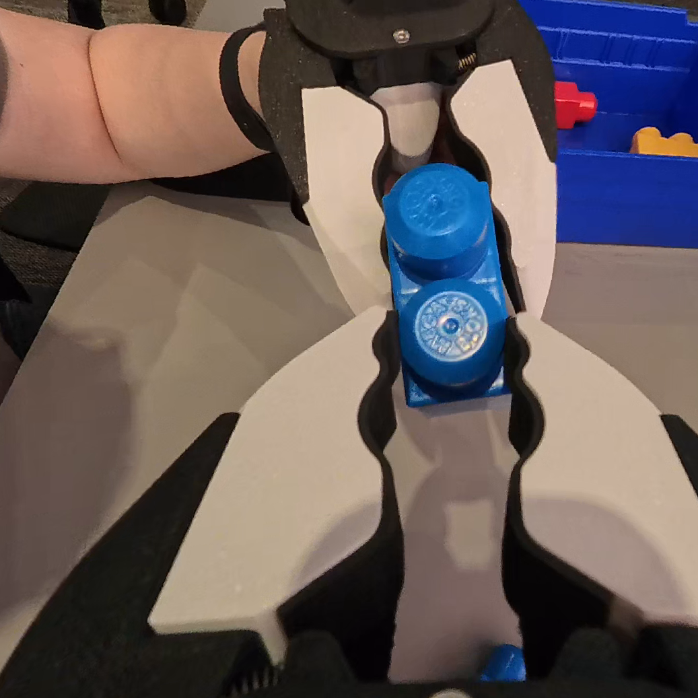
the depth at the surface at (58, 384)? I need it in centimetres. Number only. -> 39.5
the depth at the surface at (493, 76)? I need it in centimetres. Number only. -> 18.0
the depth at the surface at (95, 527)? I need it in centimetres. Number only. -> 34.2
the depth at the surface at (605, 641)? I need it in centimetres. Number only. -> 5.5
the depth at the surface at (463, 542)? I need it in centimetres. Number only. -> 31.5
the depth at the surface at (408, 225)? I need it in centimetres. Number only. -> 13.4
